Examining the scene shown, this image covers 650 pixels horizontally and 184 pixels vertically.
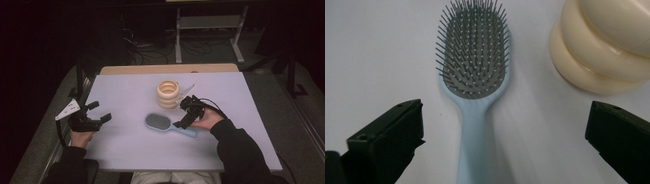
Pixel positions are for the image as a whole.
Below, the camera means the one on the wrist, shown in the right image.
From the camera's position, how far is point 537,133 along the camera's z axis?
0.16m

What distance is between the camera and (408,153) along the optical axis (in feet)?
0.24

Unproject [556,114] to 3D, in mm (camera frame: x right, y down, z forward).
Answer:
(68, 22, 164)

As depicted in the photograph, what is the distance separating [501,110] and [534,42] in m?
0.09

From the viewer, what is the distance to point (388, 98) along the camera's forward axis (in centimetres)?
17.6

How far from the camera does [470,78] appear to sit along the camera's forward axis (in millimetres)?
155

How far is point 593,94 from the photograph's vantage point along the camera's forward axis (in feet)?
0.56

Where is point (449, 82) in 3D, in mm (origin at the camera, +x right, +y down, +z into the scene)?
(-35, -8, 156)

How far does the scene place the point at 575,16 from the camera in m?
0.13

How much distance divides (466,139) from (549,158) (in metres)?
0.08

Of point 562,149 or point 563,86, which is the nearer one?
point 562,149

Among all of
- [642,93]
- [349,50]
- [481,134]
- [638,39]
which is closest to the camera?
[638,39]

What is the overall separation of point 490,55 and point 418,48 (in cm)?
9.3

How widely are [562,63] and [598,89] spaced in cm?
3.9

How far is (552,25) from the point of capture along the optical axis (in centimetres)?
19.9

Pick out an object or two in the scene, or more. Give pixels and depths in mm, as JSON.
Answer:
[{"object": "hairbrush", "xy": [473, 58], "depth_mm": 159}, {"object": "holder", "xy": [602, 50], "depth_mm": 118}]

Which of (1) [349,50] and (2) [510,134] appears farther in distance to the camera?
(1) [349,50]

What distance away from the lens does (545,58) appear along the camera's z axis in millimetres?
185
